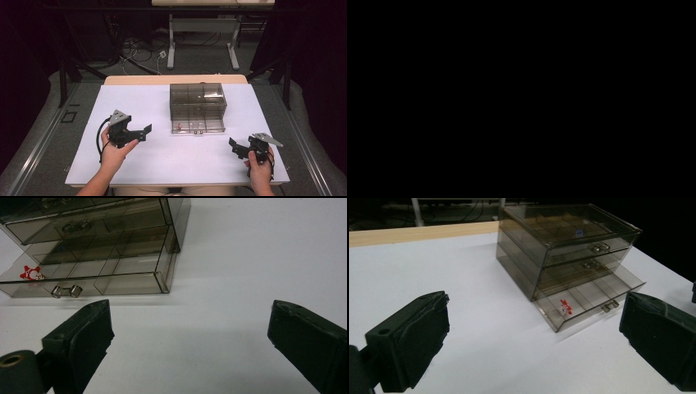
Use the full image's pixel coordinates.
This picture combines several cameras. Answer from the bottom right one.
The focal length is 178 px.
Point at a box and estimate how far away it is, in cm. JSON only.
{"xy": [562, 243], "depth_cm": 23.9}
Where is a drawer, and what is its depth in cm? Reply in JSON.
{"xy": [594, 299], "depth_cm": 32.8}
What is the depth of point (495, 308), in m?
0.28
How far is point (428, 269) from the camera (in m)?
0.31
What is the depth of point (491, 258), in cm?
36.4
